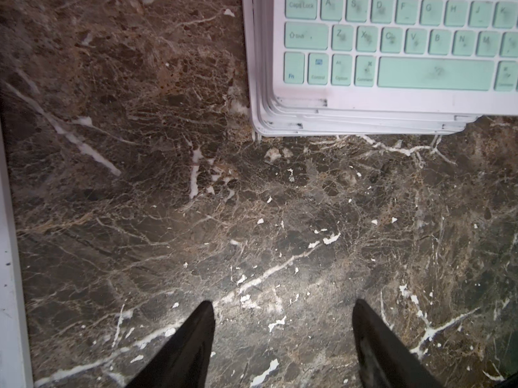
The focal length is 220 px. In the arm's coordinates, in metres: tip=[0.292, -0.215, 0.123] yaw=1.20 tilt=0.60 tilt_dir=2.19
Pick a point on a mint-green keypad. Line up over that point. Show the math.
Mint-green keypad: pixel (365, 62)
Spot straight below the gripper: (238, 249)
Gap right in the picture ≈ 0.086 m
Gap up in the picture ≈ 0.143 m
Picture right, in the arm's axes = (cos(yaw), sin(yaw)) = (cos(1.20), sin(1.20)) = (0.362, 0.932)
Picture up, in the arm's axes = (-sin(yaw), cos(yaw)) = (-0.932, 0.362)
Move = gap right * picture right + gap up * picture up = 0.086 * (0.362, 0.932) + 0.143 * (-0.932, 0.362) = (-0.102, 0.132) m
Target = tip + move = (0.292, -0.215) + (-0.102, 0.132) = (0.190, -0.083) m
Distance to move = sqrt((-0.102)^2 + 0.132^2) = 0.167 m
Lined up before the move (within 0.02 m)? 0.167 >= 0.02, so no
